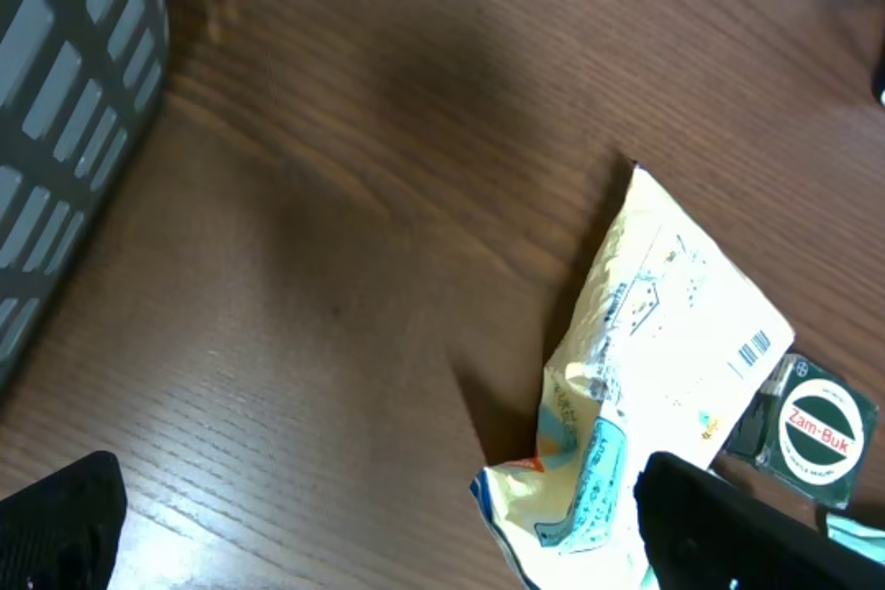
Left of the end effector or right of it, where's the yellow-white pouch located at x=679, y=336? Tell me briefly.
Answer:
Hmm, right.
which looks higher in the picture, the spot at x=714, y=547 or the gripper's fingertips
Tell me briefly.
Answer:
The gripper's fingertips are higher in the picture.
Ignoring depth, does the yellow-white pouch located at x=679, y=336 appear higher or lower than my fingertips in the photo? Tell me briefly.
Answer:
In the photo, the yellow-white pouch located at x=679, y=336 appears higher than the fingertips.
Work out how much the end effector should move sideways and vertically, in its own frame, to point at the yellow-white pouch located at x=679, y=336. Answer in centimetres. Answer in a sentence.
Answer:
It's 14.3 cm to the right and 5.5 cm down in the gripper's frame.
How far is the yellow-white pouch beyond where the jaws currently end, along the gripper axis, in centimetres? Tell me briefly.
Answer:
Approximately 14.5 cm.
